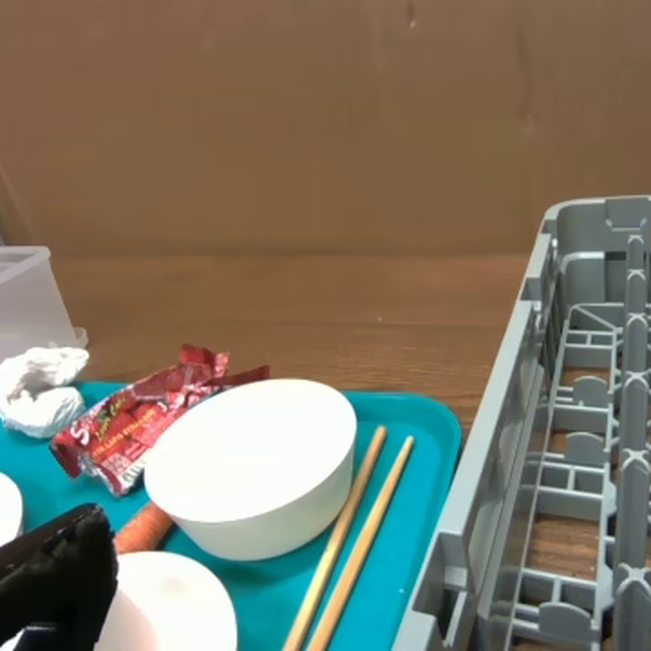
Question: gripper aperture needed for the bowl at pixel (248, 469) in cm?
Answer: It's about 11.2 centimetres across.

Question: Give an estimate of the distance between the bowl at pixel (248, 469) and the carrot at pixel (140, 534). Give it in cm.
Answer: approx 6.8 centimetres

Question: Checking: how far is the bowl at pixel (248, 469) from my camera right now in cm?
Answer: Roughly 32.6 centimetres.

